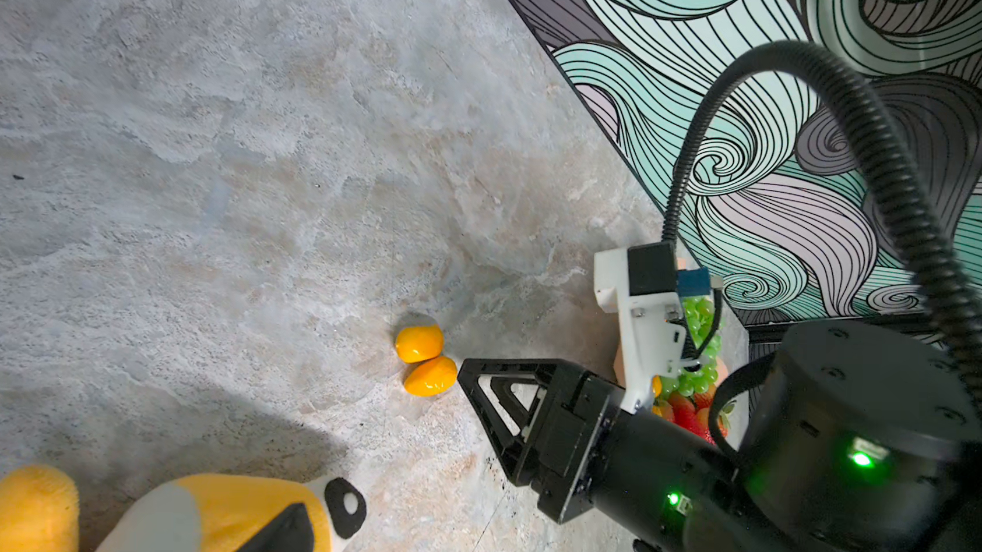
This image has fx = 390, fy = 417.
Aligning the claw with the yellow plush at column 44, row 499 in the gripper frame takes 15.6 cm left and 3.2 cm down.
